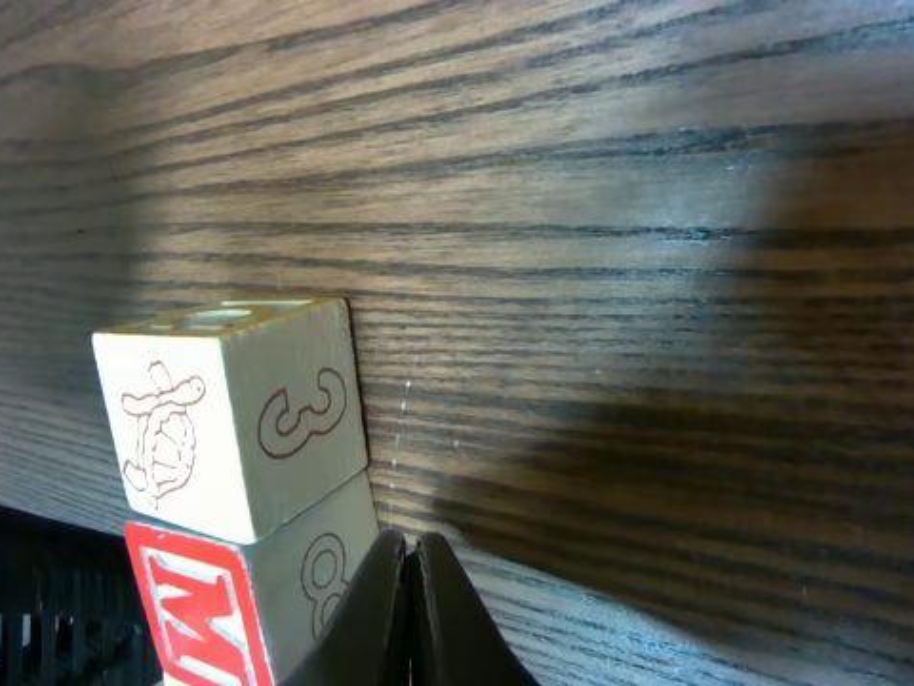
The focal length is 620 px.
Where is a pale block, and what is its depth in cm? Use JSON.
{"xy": [229, 382], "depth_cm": 8.2}
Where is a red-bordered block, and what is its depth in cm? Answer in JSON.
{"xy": [191, 572], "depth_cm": 9.4}
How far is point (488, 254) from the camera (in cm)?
8.8
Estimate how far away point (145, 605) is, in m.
0.104
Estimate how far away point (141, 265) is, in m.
0.132
